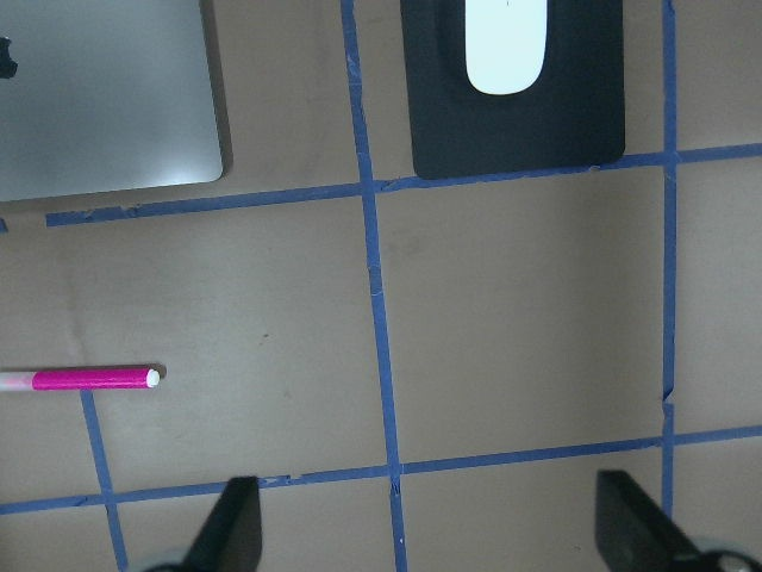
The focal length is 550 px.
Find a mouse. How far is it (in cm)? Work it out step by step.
Position in the image: (506, 48)
Opposite edges: (464, 47), (545, 47)
Apparent size = 545 − 464 = 81 px
Physical size ≈ 5.9 cm
Depth = focal length × physical size ÷ apparent size = 550 × 5.9 ÷ 81 = 40.1 cm
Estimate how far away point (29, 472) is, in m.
0.471
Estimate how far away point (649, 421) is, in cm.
47.6
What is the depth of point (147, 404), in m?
0.462
